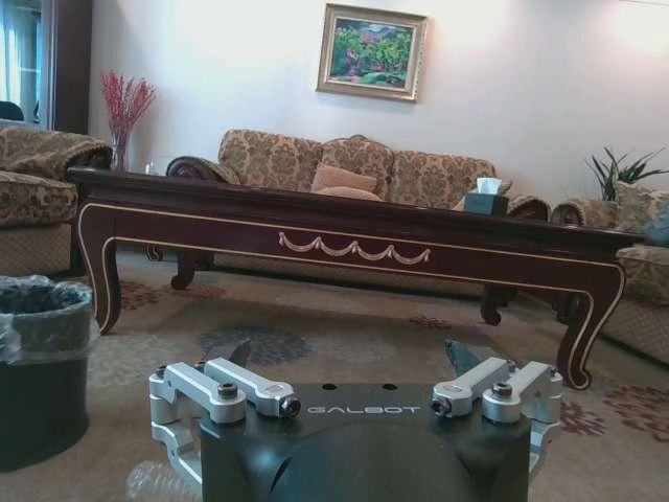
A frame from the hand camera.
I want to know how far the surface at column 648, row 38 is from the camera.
3.21m
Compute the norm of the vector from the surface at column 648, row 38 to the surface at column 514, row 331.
2.94m
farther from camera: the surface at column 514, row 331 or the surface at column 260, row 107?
the surface at column 260, row 107
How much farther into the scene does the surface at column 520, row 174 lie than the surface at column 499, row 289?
1.35m
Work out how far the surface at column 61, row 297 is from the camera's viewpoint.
0.83m
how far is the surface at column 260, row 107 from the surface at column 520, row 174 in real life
2.18m
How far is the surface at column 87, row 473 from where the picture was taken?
0.68m
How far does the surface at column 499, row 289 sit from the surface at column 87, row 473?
1.80m
